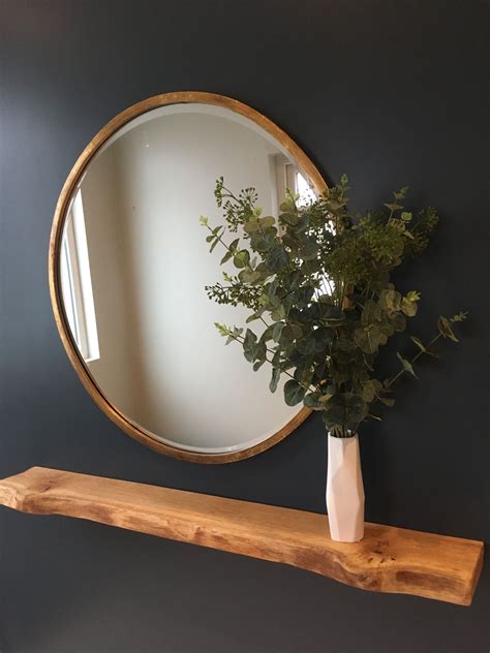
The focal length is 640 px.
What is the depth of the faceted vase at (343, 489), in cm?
122.3
